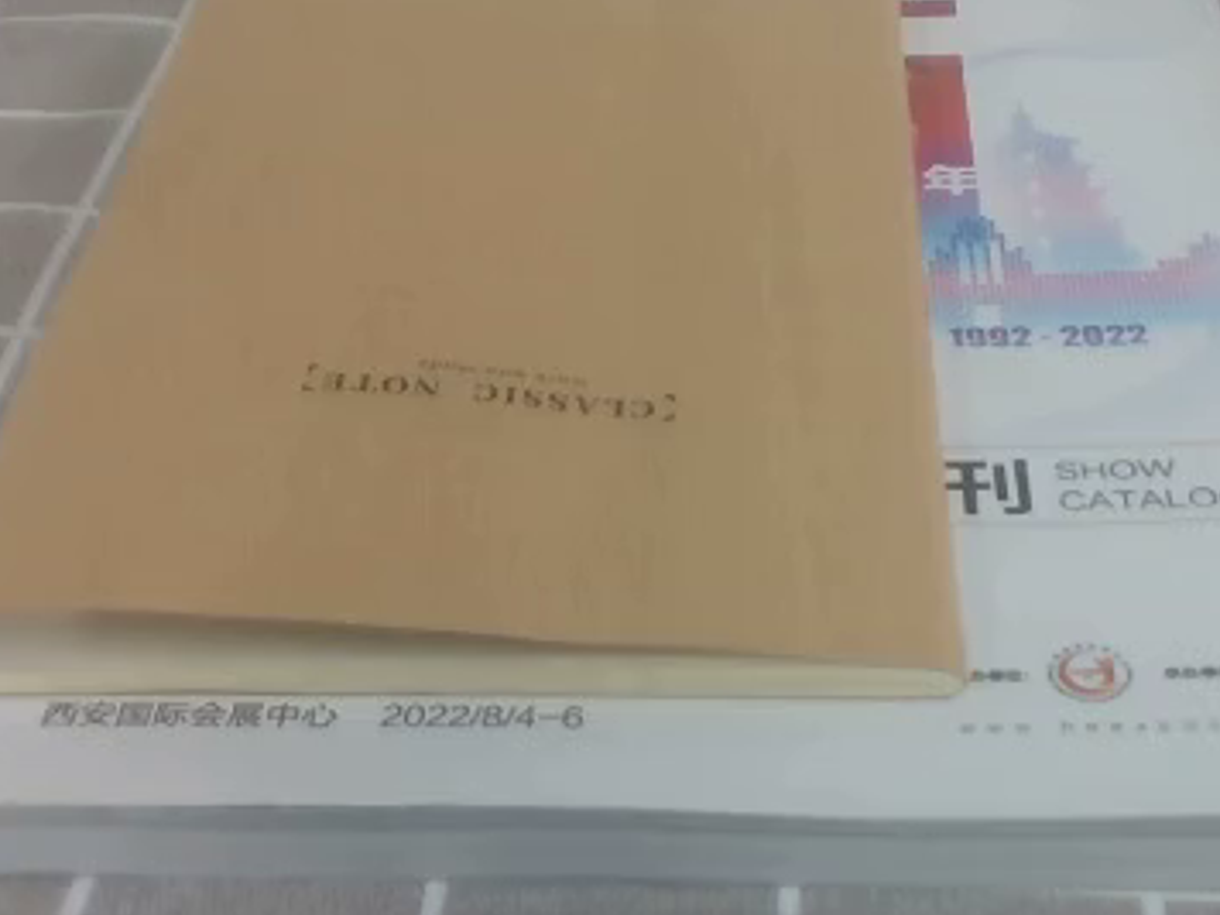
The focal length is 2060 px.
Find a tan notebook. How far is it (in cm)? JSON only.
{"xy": [505, 286], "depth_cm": 33.8}
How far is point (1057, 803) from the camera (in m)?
0.27
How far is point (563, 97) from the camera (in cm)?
38.2
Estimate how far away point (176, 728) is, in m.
0.28
